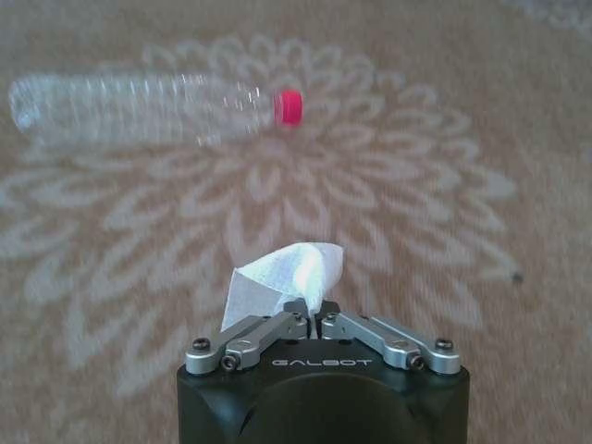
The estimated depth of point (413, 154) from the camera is three hundred fifty-two millimetres.
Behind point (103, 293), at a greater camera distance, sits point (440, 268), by thirty-seven millimetres.
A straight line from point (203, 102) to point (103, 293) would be two hundred nineteen millimetres long.
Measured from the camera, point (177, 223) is two hundred seventy-six millimetres away.
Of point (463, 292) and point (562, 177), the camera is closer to point (463, 292).
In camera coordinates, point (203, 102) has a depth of three hundred seventy millimetres.
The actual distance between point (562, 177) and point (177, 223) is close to three hundred sixty-six millimetres.
